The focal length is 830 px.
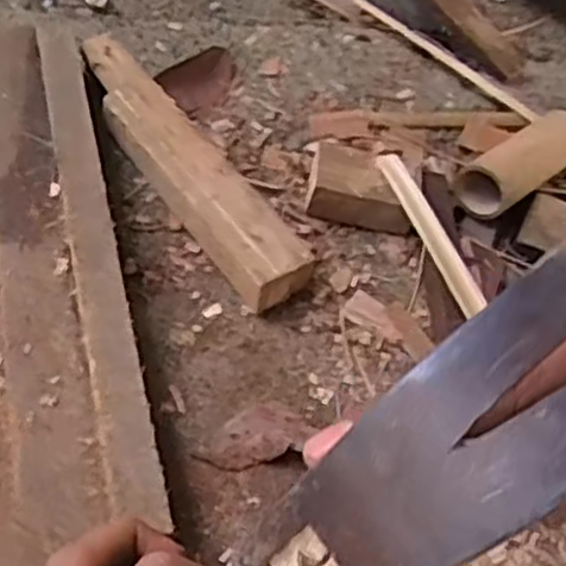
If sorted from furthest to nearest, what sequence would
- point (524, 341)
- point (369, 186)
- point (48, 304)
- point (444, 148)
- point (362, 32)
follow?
point (362, 32), point (444, 148), point (369, 186), point (48, 304), point (524, 341)

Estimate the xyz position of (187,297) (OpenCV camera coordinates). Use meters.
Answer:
(-0.083, 0.013, 0.715)

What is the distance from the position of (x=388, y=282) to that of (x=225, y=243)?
0.155m

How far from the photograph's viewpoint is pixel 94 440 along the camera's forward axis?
57.7 cm

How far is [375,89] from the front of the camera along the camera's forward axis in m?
0.899

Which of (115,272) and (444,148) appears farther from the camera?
(444,148)

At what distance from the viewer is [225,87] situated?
2.837 feet

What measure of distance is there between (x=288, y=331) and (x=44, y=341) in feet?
0.671

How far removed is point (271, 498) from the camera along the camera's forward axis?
2.027 feet

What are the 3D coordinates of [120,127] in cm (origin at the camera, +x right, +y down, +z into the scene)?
(-15.3, -14.6, 77.2)

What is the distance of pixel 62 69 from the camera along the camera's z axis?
77.3 centimetres

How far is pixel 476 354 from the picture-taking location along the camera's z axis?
0.156 m

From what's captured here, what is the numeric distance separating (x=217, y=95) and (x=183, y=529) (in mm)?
453

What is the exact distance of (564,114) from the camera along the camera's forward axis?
83.1 centimetres

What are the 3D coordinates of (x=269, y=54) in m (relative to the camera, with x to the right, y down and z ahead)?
(-0.015, -0.249, 0.905)

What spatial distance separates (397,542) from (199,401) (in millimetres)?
512

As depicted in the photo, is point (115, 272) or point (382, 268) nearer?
point (115, 272)

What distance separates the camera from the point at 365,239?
77.1 cm

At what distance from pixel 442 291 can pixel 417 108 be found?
0.251 m

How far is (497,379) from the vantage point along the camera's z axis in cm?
15.5

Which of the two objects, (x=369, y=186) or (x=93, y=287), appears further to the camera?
(x=369, y=186)

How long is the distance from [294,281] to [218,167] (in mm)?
132

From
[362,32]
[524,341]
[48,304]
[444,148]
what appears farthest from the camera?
[362,32]
